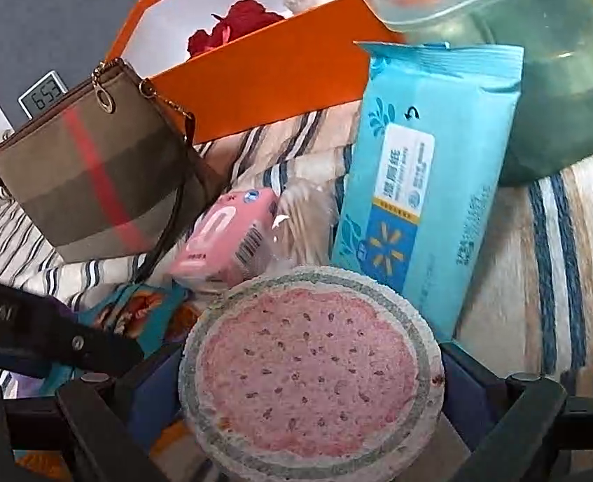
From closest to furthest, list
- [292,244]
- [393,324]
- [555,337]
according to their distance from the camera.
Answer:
[393,324]
[555,337]
[292,244]

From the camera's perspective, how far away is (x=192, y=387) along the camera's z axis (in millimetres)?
106

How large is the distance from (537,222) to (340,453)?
0.543 feet

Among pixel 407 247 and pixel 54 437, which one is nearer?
pixel 54 437

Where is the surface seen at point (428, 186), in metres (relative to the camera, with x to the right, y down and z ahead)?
(0.050, -0.021, 0.196)

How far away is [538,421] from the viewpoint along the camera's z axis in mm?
73

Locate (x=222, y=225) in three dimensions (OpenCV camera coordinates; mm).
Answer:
(-44, -9, 314)

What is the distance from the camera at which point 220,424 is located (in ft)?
0.33

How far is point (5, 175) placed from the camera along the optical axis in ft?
1.32

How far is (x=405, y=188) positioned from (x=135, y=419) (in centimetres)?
14.6

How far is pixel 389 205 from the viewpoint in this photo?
0.709 feet

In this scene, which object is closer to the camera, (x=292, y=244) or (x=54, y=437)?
(x=54, y=437)

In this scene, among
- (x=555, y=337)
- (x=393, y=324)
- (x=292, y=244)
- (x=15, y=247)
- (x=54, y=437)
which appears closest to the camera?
(x=54, y=437)

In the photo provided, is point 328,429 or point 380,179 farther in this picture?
point 380,179

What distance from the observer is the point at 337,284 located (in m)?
0.12

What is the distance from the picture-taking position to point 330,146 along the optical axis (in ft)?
1.16

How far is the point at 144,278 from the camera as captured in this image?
367 millimetres

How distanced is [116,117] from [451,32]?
0.730 ft

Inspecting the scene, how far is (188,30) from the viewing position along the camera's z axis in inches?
20.73

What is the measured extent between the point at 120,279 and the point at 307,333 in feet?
0.98

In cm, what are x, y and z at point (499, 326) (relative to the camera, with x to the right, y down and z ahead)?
(8.1, 3.5, 19.8)

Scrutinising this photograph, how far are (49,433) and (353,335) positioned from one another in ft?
0.22
